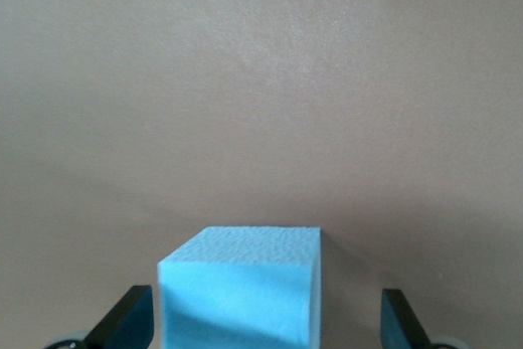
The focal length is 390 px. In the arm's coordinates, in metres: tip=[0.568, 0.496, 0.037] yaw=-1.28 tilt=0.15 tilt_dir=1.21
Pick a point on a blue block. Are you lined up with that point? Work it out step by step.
Blue block: at (240, 286)
Spot straight below the gripper: (270, 296)
Gap right in the image ≈ -0.005 m
Gap up in the image ≈ 0.016 m
Image right, in the arm's axes = (cos(yaw), sin(yaw)) = (cos(-1.28), sin(-1.28)) = (0.287, -0.958)
Image up, in the arm's axes = (-sin(yaw), cos(yaw)) = (0.958, 0.287)
Move = gap right × image right + gap up × image up = -0.005 × (0.287, -0.958) + 0.016 × (0.958, 0.287) = (0.014, 0.009) m
Target = tip + move = (0.568, 0.496) + (0.014, 0.009) = (0.582, 0.505) m
Distance to move = √(0.014² + 0.009²) = 0.017 m
Lined up (within 0.02 m)? 0.017 < 0.02, so yes
